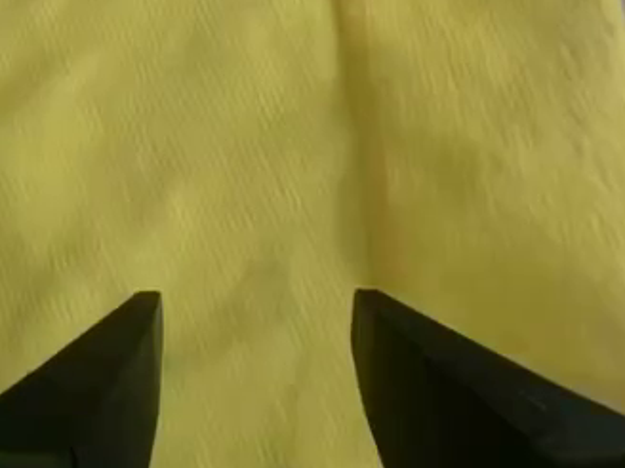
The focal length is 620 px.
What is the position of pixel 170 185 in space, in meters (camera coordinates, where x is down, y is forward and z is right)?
(-0.012, 0.153, -0.036)

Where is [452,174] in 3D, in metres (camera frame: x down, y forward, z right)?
(-0.015, 0.162, 0.034)

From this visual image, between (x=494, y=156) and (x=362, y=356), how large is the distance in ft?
0.269

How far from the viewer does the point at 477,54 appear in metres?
0.167

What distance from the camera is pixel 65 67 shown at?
15.1 centimetres

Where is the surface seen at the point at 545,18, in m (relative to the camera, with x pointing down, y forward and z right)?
(-0.056, 0.170, 0.059)

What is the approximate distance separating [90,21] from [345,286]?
9.4 cm

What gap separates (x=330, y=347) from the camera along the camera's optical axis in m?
0.152

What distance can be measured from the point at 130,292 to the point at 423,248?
0.072 m

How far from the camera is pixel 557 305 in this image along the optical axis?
6.35 inches

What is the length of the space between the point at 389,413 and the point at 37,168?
10.6 cm

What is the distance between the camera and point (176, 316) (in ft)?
0.485

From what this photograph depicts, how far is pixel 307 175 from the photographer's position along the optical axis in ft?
0.519

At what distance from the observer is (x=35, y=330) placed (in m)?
0.142

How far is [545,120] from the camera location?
0.553 ft

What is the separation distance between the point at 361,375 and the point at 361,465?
5.4 centimetres

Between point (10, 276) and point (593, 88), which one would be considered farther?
point (593, 88)

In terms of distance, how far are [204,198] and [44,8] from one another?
2.63 inches

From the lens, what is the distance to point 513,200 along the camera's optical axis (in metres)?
0.164

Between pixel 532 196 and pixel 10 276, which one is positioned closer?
pixel 10 276
